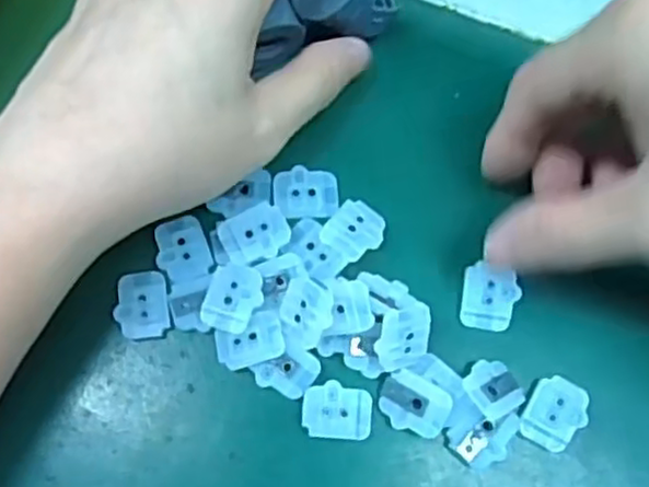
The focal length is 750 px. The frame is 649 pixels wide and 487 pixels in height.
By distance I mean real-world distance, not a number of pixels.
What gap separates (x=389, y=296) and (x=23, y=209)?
11.1cm

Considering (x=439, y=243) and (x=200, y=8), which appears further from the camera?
(x=439, y=243)

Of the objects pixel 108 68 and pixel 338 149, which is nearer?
pixel 108 68

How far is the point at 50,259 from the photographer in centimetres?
19.3

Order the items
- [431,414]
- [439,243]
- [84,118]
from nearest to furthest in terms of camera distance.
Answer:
[84,118] < [431,414] < [439,243]

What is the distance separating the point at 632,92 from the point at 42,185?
0.14 metres

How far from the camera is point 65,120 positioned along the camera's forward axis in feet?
0.64

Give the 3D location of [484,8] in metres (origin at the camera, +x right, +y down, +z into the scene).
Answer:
(0.056, -0.083, 0.281)

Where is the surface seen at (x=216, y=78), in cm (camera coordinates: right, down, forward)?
(-3.0, -4.5, 20.6)

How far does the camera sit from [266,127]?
0.22m

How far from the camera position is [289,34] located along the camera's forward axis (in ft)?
0.83

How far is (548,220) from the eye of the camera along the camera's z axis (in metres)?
0.21

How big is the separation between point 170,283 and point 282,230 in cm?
4.1

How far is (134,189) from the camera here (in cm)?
20.1

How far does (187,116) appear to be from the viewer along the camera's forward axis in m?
0.20

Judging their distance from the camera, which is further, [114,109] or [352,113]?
[352,113]

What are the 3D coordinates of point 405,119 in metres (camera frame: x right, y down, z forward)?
(0.027, -0.043, 0.270)

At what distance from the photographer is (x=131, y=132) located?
198 millimetres

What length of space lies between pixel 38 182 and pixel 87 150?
0.01 m

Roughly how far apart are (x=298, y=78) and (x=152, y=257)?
7.4cm

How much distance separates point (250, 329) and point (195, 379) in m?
0.02

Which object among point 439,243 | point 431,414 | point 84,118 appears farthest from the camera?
point 439,243

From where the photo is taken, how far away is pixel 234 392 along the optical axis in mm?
237
